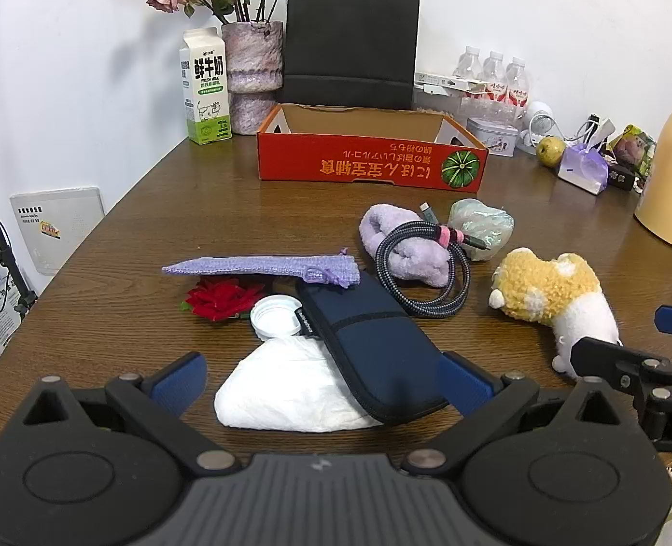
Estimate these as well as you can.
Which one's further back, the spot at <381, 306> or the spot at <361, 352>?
spot at <381, 306>
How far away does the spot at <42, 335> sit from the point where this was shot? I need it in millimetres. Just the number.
234
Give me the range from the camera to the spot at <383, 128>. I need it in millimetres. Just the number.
655
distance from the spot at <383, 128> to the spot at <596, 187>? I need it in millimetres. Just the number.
451
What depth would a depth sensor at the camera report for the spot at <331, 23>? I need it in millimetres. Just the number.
558
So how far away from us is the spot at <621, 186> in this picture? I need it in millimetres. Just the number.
642
